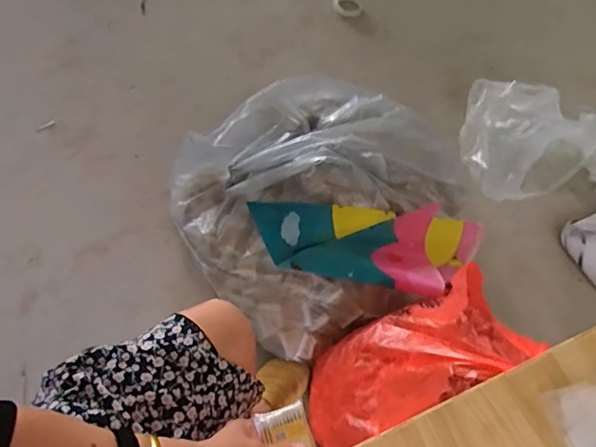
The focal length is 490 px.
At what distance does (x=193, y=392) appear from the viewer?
0.536 metres

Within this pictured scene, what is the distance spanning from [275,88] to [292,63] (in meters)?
0.302

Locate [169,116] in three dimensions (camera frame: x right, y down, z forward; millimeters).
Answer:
(-345, -288, 1318)

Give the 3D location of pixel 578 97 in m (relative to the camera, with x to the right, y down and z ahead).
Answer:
(0.954, -0.429, 1.721)

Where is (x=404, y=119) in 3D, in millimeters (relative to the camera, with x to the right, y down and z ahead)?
(238, -232, 1119)

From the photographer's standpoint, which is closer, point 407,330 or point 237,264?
point 407,330

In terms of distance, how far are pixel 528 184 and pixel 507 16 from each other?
859mm

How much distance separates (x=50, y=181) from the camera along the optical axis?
1224 mm

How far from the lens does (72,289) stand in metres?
1.081

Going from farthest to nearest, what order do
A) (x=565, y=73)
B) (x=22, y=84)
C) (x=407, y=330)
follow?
(x=565, y=73)
(x=22, y=84)
(x=407, y=330)

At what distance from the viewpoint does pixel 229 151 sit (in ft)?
3.768

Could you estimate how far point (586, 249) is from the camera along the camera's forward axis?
4.331 ft

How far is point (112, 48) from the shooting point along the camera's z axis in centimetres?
150.6

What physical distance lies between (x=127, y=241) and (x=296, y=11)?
3.433 ft

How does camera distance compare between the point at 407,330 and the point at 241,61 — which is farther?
the point at 241,61

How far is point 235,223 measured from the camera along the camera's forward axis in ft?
3.658

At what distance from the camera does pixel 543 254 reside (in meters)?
1.295

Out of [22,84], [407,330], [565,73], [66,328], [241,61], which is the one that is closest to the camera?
[407,330]

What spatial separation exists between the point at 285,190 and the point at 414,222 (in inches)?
11.43

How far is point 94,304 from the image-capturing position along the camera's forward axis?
107.2 cm

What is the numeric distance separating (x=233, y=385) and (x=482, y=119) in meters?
1.106

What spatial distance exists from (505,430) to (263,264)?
1.935 feet
